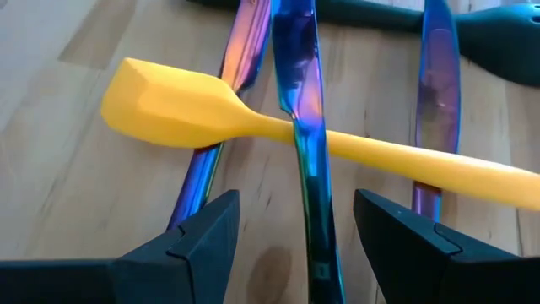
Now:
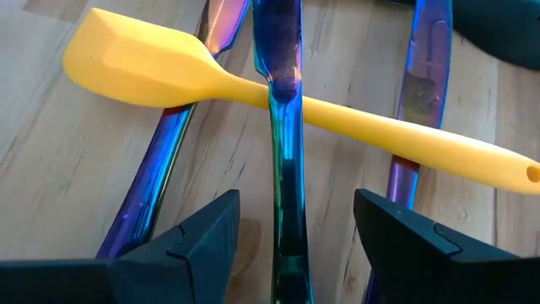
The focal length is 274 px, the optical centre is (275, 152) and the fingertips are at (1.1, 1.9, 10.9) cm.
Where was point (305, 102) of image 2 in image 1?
[328, 135]
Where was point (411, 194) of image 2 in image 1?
[435, 217]
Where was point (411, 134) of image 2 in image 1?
[427, 159]
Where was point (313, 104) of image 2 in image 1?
[335, 136]
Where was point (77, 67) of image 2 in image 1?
[113, 114]
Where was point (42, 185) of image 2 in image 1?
[83, 220]
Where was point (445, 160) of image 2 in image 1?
[462, 181]
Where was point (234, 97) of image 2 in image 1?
[262, 134]
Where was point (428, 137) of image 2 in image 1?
[443, 161]
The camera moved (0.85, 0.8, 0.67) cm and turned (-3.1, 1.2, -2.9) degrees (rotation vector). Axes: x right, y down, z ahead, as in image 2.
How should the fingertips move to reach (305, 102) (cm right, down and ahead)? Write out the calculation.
Same point in image 1: (328, 135)
Lens distortion: small
Without the rotation = (328, 135) rotated by (3.1, -1.2, 2.9) degrees = (323, 123)
Parallax in y = 123 - 102 = 21 px
Pixels from centre = 123 - 152 = -29 px
Depth = (focal length * move down - pixels from centre * move ahead) / parallax = (274 * 0.8 - (-29) * 0.67) / 21 = (219.2 - (-19.43)) / 21 = 238.63 / 21 = 11.4 cm
Right of the camera = (x - centre x) * depth / focal length = (305 - 275) * 11.4 / 274 = 1.2 cm
Down from the camera = (y - centre y) * depth / focal length = (102 - 152) * 11.4 / 274 = -2.1 cm
From the fingertips = (right, down, depth) - fingertips = (1.2, -2.1, 11.4) - (1.1, 1.9, 10.9) = (0.1, -4.0, 0.5) cm
Between the fingers? no
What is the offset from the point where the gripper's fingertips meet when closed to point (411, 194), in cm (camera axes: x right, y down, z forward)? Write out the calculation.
Same point in image 1: (435, 217)
Lens distortion: small
Without the rotation = (435, 217) rotated by (3.1, -1.2, 2.9) degrees = (423, 209)
Parallax in y = 209 - 194 = 15 px
Pixels from centre = 209 - 152 = 57 px
Depth = (focal length * move down - pixels from centre * move ahead) / parallax = (274 * 0.8 - 57 * 0.67) / 15 = (219.2 - 38.19) / 15 = 181.01 / 15 = 12.1 cm
Right of the camera = (x - centre x) * depth / focal length = (411 - 275) * 12.1 / 274 = 6.0 cm
Down from the camera = (y - centre y) * depth / focal length = (194 - 152) * 12.1 / 274 = 1.9 cm
From the fingertips = (right, down, depth) - fingertips = (6.0, 1.9, 12.1) - (1.1, 1.9, 10.9) = (4.9, 0.0, 1.2) cm
Between the fingers? maybe
